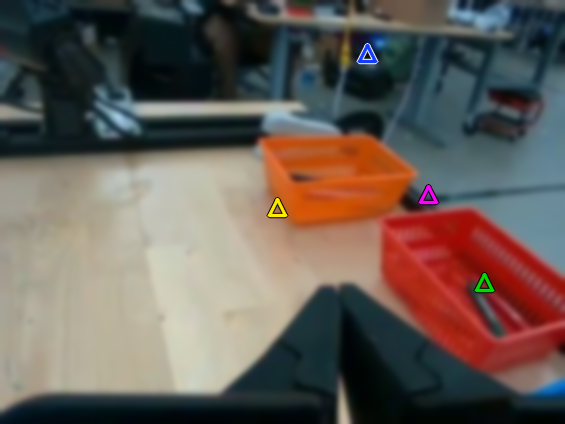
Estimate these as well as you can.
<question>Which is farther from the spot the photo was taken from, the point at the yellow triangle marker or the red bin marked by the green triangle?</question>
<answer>The point at the yellow triangle marker</answer>
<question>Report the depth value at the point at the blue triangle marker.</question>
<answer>~3.6 metres</answer>
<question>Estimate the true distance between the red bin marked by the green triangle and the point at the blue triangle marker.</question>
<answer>~3.5 metres</answer>
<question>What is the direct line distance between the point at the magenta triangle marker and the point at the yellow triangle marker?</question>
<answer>~2.1 metres</answer>
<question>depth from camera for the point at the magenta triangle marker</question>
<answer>~2.4 metres</answer>
